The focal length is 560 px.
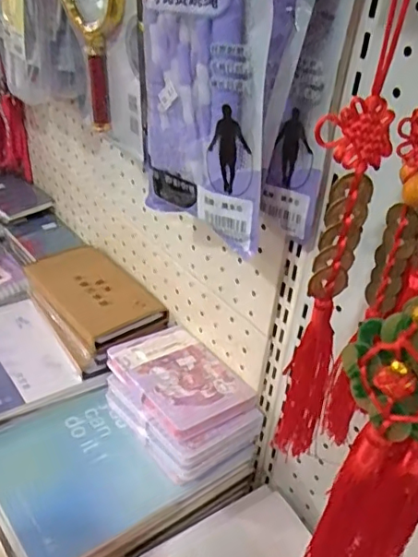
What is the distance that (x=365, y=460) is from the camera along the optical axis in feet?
0.782

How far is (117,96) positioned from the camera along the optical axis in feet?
1.664

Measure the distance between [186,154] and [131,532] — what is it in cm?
36.2

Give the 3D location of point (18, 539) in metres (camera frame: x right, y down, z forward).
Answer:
(-0.176, 0.243, 0.518)

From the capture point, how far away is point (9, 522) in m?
0.529

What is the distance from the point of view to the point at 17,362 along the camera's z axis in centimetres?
67.3

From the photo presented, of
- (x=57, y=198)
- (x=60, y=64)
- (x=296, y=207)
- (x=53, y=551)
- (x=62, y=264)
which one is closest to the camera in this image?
(x=296, y=207)

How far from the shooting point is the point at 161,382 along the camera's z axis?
0.578 m

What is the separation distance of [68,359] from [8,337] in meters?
0.090

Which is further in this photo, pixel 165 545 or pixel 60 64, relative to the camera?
pixel 60 64

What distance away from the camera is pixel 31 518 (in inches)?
21.10

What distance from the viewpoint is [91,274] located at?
2.339 feet

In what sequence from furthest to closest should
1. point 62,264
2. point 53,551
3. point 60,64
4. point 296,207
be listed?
point 62,264 → point 60,64 → point 53,551 → point 296,207

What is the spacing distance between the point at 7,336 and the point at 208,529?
0.349 metres

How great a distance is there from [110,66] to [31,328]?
0.368m

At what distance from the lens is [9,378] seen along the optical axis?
2.104ft

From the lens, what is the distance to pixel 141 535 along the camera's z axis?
21.55 inches

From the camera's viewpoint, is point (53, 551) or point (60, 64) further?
point (60, 64)

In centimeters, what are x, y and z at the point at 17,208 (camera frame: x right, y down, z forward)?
(-29.0, -10.5, 86.4)

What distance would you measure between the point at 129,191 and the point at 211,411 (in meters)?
0.286

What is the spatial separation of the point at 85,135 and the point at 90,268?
175mm

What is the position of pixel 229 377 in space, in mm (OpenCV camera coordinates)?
(22, 107, 598)

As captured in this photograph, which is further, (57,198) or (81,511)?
(57,198)
